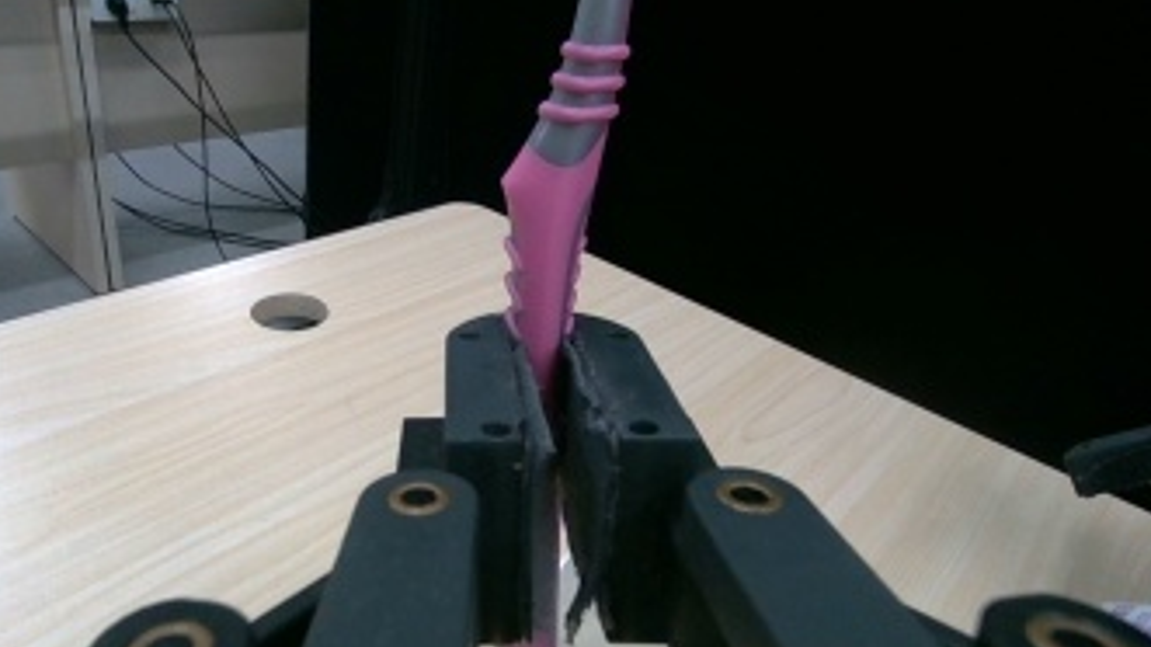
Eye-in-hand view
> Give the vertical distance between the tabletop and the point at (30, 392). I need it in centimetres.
about 0.0 cm
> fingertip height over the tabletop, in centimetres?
about 18.9 cm
